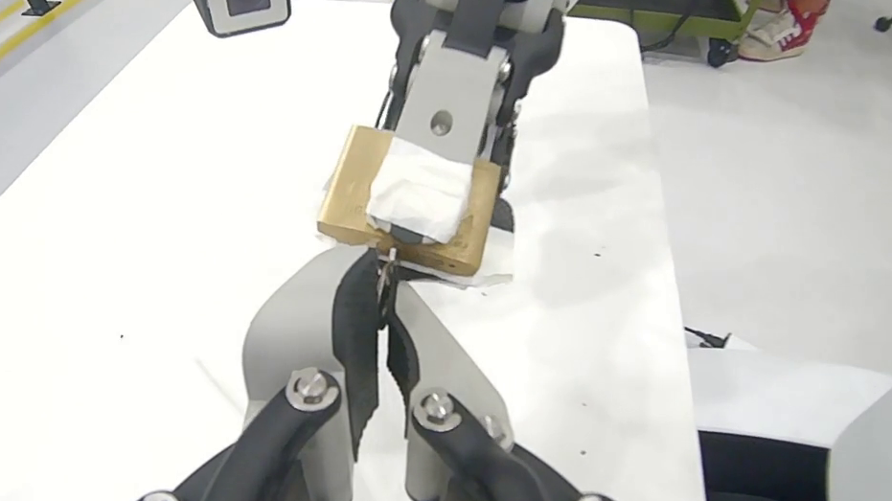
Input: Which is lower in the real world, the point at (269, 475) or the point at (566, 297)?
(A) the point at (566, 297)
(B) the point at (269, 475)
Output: A
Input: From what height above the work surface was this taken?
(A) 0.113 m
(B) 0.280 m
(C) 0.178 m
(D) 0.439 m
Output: B
